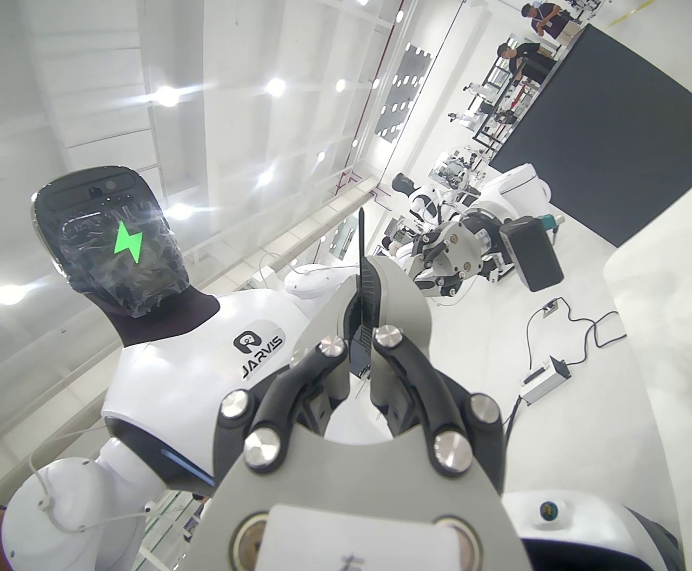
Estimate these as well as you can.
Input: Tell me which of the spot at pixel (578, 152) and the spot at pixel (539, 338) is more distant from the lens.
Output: the spot at pixel (539, 338)
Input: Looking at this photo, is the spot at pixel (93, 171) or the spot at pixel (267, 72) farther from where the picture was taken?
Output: the spot at pixel (267, 72)
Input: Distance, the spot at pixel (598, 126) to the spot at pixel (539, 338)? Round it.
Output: about 1.2 m
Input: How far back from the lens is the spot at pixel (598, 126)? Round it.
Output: about 1.2 m
